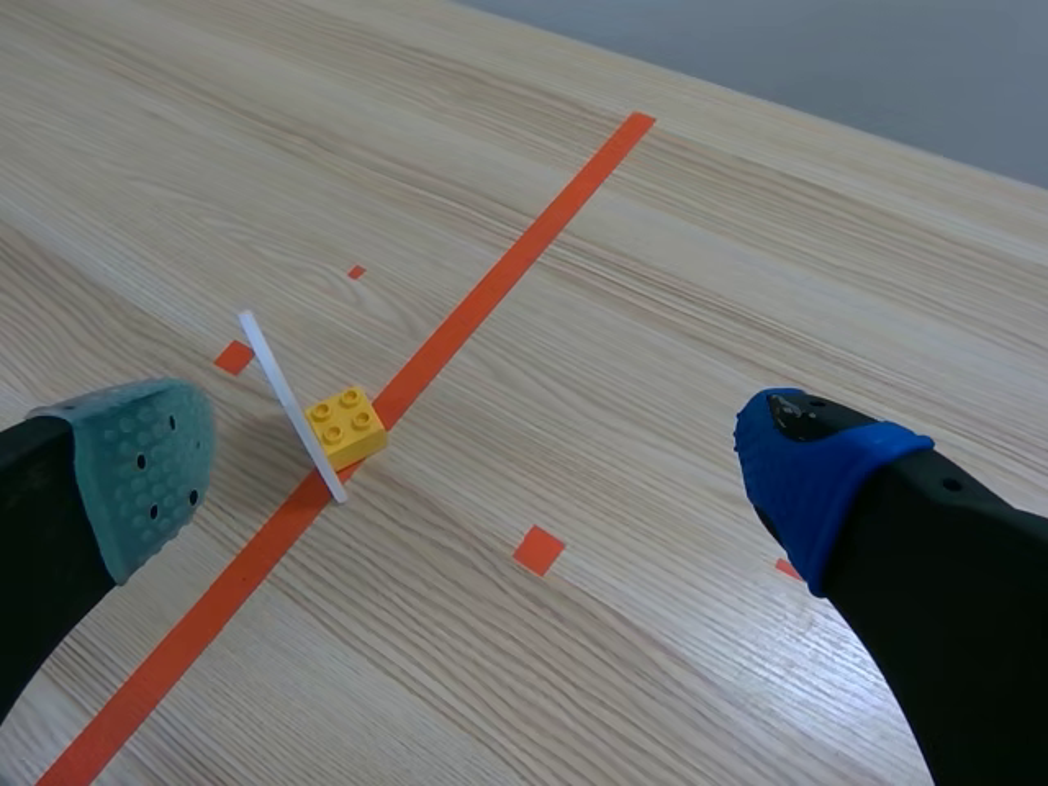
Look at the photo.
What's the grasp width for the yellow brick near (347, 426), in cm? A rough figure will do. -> 3 cm
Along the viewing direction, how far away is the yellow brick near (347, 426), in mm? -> 329 mm
